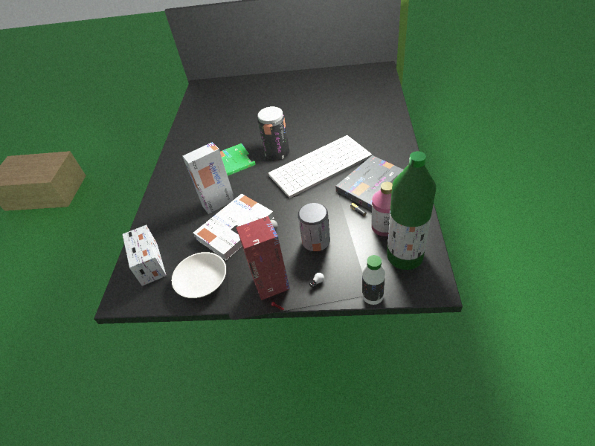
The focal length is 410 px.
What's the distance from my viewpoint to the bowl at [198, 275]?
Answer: 1.043 metres
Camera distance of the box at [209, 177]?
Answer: 1.119 metres
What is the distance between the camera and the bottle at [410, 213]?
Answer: 0.846 metres
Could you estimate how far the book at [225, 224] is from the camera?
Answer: 1.121 metres
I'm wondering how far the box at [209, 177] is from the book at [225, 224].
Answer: 0.135 metres
